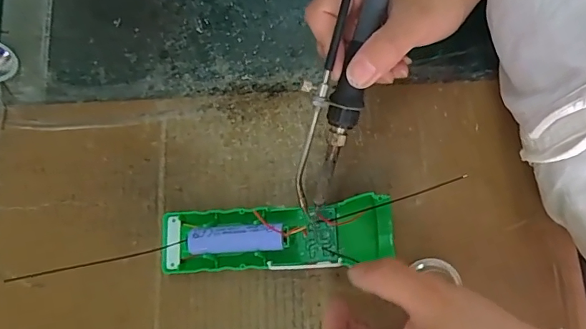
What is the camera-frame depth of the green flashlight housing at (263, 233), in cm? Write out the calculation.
Edge pixels: (161, 250), (393, 226)
Actual size across the line of sight ≈ 16.1 cm
Apparent size = √((393 - 161)² + (250 - 226)²) = 233 px
Focal length ≈ 460 px
Distance from the camera = focal length × actual size / apparent size = 460 × 16.1 / 233 = 31.8 cm
